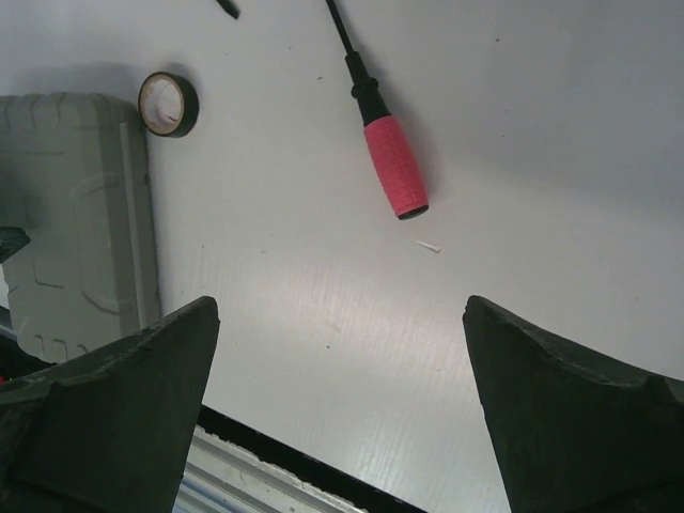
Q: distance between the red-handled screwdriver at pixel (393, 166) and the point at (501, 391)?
14.0 centimetres
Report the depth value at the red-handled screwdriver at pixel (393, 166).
22.4 centimetres
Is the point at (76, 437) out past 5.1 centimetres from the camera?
Yes
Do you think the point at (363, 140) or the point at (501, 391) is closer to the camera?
The point at (501, 391)
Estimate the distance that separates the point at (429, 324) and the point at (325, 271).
7.3 centimetres
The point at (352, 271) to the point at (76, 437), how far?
20.3 centimetres
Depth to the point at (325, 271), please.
27.2 centimetres
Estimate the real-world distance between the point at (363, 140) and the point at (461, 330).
12.6 centimetres
